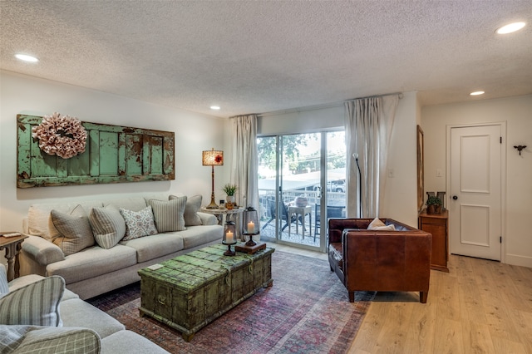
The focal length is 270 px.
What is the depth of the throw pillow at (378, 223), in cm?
315.7
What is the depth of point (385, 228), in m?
2.852
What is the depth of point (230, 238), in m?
2.809
